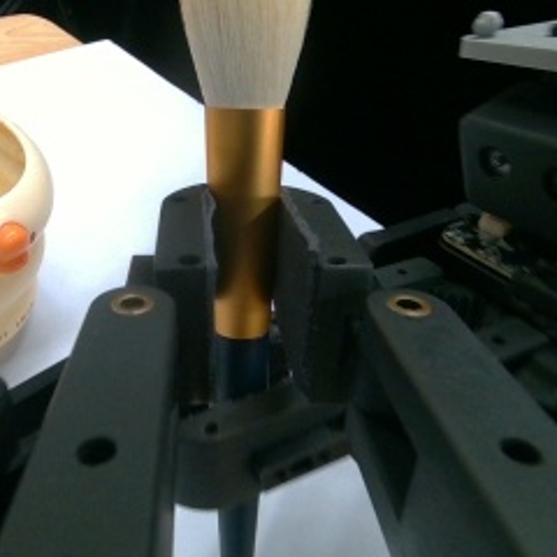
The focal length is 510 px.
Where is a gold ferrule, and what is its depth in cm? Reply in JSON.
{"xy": [244, 131], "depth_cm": 9.6}
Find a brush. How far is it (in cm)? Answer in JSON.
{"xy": [244, 33], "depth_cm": 9.1}
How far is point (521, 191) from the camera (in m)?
0.135
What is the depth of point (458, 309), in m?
0.140
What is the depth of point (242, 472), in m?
0.107
